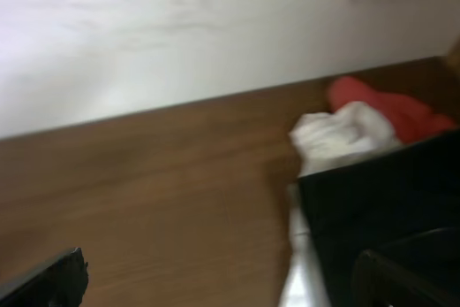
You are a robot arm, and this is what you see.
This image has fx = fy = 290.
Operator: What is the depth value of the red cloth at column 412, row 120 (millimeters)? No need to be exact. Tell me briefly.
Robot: I'd say 406 mm.
